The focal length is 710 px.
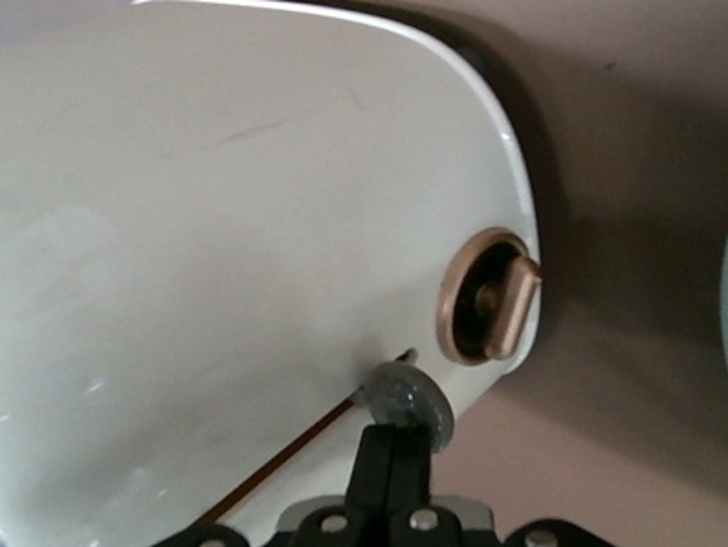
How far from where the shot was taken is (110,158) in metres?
0.16

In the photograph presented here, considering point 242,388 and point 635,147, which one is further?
point 635,147

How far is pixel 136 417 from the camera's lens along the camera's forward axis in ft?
0.46

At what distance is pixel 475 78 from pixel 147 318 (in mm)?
108

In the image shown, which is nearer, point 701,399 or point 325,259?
point 325,259

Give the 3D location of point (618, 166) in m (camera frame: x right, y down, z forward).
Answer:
(0.073, -0.031, 0.193)

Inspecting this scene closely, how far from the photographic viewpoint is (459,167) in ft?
0.60

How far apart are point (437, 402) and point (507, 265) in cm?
5.5

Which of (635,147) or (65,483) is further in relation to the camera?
(635,147)

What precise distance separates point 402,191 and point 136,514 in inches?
3.51

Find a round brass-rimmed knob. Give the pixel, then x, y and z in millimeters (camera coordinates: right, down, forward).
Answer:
[494,298], at (36, 7, 193)

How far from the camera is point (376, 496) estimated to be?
0.13 meters

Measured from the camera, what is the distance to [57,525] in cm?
13.9

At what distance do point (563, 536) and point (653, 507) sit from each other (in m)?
0.18

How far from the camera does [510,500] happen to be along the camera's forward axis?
1.092 ft

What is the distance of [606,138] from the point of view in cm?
19.2

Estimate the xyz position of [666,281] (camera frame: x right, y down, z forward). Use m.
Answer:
(0.090, 0.003, 0.203)

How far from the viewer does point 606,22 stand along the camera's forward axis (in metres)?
0.17
